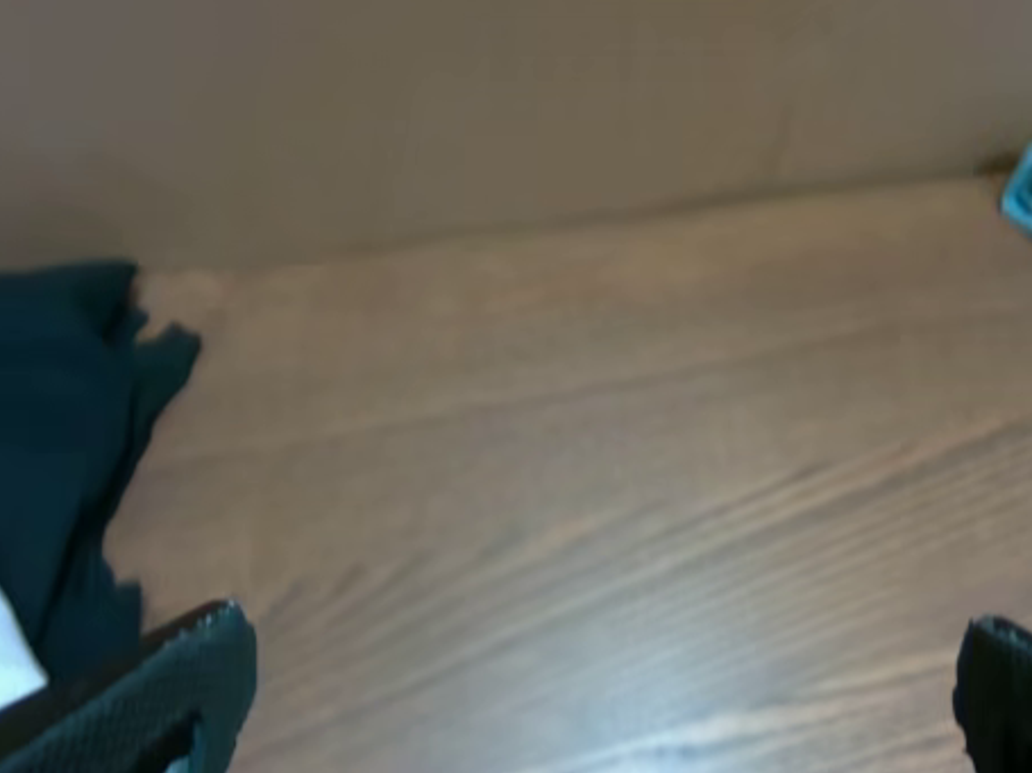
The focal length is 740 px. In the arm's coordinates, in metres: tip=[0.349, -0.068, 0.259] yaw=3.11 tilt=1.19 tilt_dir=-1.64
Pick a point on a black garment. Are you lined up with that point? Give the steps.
Black garment: pixel (57, 391)
Going straight down, the gripper lands: below the picture
Offset right in the picture ≈ -0.281 m
Offset up in the picture ≈ 0.223 m
Picture right, in the arm's axes = (cos(yaw), sin(yaw)) = (cos(3.11), sin(3.11)) = (-1.000, 0.032)
Picture up, in the arm's axes = (-sin(yaw), cos(yaw)) = (-0.032, -1.000)
Move = offset right * picture right + offset up * picture up = -0.281 * (-1.000, 0.032) + 0.223 * (-0.032, -1.000) = (0.274, -0.232) m
Target = tip + move = (0.349, -0.068) + (0.274, -0.232) = (0.623, -0.300) m
Length of the move = sqrt(0.274^2 + (-0.232)^2) = 0.359 m
Lined up (within 0.02 m)? 0.359 >= 0.02, so no
